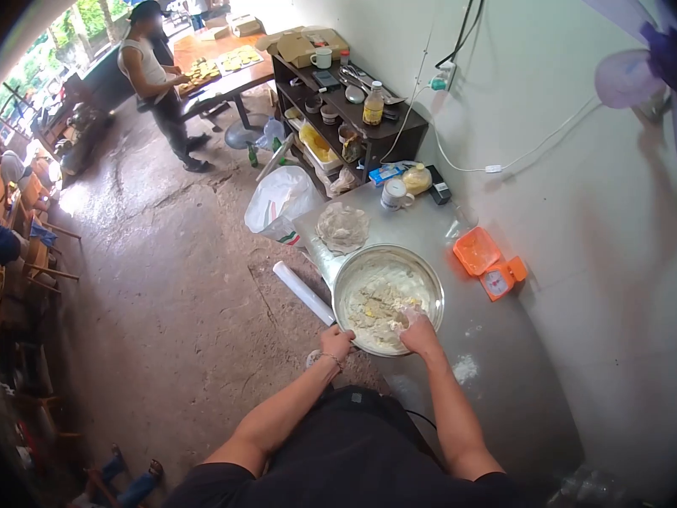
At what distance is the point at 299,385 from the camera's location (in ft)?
1.578

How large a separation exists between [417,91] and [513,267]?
0.716 m

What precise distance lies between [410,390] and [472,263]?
51.2 cm

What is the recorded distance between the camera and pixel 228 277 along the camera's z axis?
5.336ft

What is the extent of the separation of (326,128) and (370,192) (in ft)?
1.387

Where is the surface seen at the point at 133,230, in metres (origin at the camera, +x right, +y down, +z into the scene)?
(-1.810, -0.205, 1.763)

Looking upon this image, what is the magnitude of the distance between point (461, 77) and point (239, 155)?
1.911m

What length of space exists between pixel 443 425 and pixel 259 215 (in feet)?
3.493

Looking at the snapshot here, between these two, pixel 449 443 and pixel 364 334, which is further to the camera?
pixel 364 334

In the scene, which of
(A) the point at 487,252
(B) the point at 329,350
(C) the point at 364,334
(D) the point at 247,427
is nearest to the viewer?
(D) the point at 247,427

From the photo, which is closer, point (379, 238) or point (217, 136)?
point (379, 238)

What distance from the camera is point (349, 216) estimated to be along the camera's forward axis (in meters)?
0.927

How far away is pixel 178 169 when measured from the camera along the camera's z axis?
209.0 centimetres

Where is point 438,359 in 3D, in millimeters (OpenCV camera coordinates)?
(212, 226, 495)

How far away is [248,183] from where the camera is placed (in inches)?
74.98

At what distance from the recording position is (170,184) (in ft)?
6.437

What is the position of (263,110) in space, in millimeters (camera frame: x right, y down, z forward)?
(-729, -1363, 2137)

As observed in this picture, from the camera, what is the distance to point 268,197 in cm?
115.0

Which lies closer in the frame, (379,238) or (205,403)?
(379,238)

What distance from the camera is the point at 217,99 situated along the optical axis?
1.551 metres

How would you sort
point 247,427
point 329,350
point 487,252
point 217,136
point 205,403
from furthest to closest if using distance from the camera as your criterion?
point 217,136 → point 205,403 → point 487,252 → point 329,350 → point 247,427

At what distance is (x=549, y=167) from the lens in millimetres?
494

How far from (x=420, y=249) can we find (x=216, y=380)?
1.427m
